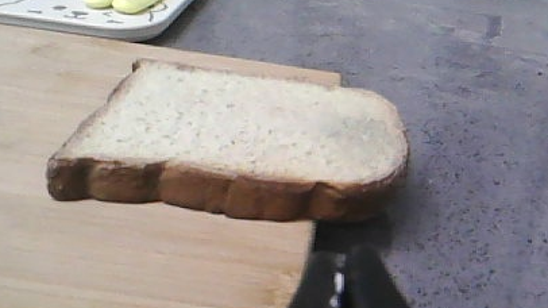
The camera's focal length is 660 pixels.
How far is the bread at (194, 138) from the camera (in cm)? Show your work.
Physical span: about 13.6 cm
Edge pixels: (78, 127), (406, 160)
Span in the image = sqrt((406 - 78)^2 + (160 - 127)^2) = 330 px
Depth = focal length * physical span / span in the image = 660 * 13.6 / 330 = 27.2 cm
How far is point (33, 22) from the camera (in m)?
0.444
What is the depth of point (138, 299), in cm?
21.1
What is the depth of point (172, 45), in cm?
47.0
